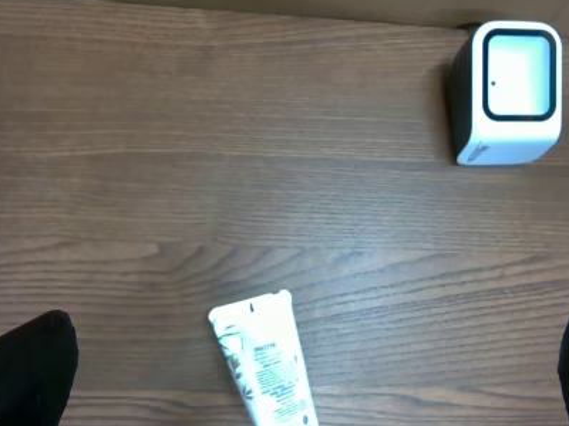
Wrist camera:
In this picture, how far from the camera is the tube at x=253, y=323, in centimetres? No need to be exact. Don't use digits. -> thirty-eight centimetres
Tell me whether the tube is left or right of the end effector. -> left
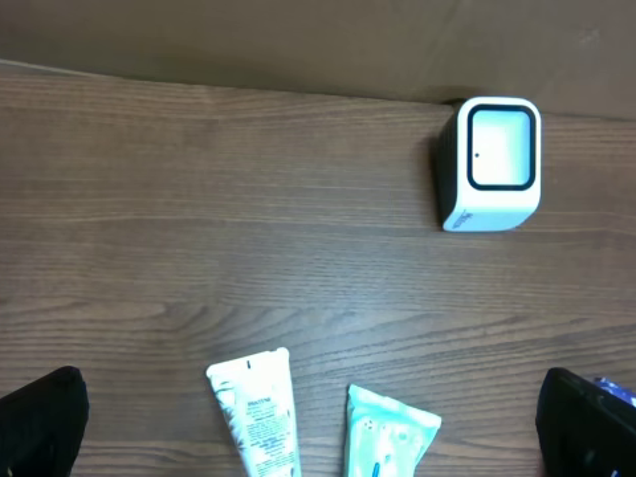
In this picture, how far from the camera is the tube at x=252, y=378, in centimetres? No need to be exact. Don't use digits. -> thirty-nine centimetres
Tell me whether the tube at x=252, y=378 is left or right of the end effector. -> left
